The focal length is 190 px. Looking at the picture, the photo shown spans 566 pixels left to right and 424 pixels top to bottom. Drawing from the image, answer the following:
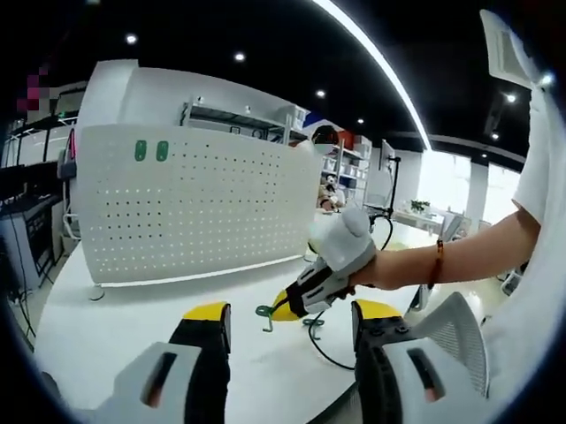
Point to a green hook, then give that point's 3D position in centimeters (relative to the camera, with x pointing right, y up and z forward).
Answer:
(263, 313), at (-3.6, -14.8, 25.6)

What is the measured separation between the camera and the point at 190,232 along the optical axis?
0.405m

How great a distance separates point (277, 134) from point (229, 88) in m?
1.255

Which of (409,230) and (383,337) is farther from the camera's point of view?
(409,230)

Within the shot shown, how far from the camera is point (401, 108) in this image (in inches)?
124.05

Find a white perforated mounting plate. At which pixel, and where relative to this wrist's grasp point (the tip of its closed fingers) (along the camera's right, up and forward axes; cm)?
(195, 207), offset (-21.4, 7.1, 27.4)

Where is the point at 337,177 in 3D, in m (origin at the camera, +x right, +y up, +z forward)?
(1.017, 0.797, 3.689)

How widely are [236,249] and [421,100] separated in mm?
4173

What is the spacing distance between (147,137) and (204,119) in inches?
100.71

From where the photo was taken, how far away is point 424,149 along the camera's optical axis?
4.387 meters

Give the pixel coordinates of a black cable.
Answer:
(324,353)

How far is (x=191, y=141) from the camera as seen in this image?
0.352 m

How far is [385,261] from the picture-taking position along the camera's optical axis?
21.3cm

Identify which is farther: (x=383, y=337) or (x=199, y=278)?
(x=199, y=278)

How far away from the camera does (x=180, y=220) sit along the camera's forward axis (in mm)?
383

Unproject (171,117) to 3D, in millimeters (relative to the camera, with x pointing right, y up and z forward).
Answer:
(-1687, 1431, 2036)

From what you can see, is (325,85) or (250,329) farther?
(325,85)

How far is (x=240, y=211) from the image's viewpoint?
48.1cm

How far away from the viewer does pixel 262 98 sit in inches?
114.60

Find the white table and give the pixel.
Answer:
(115, 309)

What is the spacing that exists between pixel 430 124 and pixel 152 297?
5.519 m
